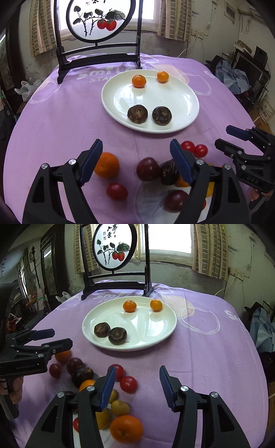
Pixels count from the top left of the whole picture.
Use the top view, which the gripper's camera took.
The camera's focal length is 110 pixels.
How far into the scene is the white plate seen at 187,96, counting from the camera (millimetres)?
About 282 mm
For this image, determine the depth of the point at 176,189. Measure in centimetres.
About 13.8 cm
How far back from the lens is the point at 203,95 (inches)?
About 12.5 in
